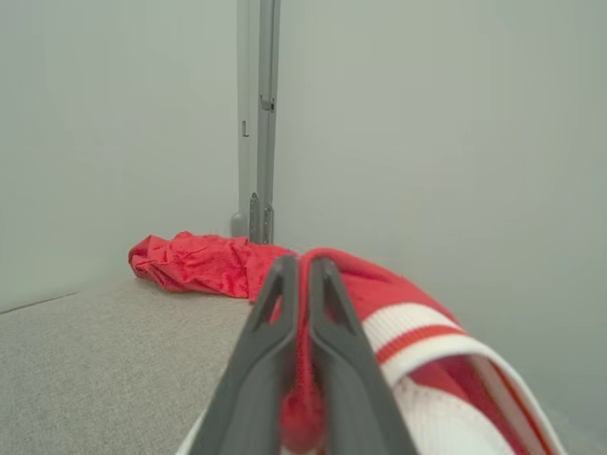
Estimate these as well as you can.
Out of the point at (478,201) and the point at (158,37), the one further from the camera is the point at (158,37).
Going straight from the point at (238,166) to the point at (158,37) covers 323mm.
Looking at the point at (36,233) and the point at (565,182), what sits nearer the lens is the point at (565,182).
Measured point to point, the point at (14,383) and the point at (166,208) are 605mm apart.
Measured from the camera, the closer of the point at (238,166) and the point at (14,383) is the point at (14,383).
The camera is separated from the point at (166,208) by 924mm.
